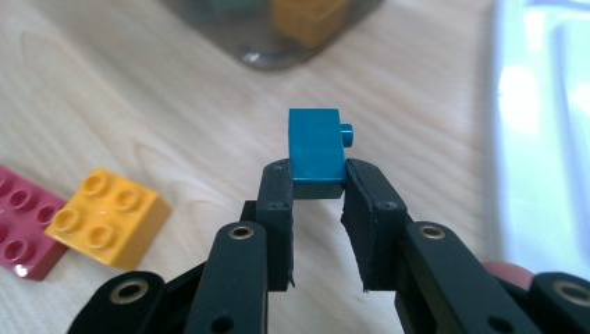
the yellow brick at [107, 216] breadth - 1.4 in
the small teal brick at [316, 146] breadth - 0.7 in
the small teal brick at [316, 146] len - 1.3 in
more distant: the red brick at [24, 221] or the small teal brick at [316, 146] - The red brick
